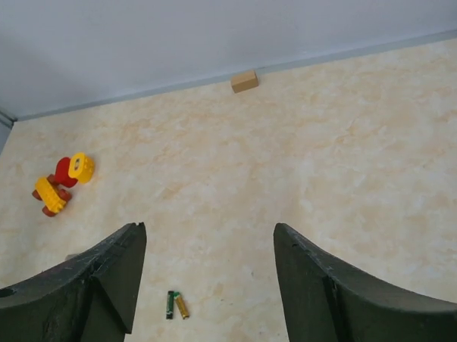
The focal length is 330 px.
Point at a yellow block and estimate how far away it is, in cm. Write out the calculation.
Position in the image: (82, 164)
Endpoints: (70, 162), (93, 173)
Size in pixels = sqrt((93 - 70)^2 + (173 - 162)^2) = 25 px
True size: about 5.4 cm
Depth = focal length * true size / size in pixels = 330 * 5.4 / 25 = 71.3 cm
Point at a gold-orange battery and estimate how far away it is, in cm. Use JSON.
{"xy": [178, 295], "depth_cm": 51.5}
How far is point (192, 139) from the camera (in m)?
0.654
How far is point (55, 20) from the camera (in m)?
0.638
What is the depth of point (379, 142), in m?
0.512
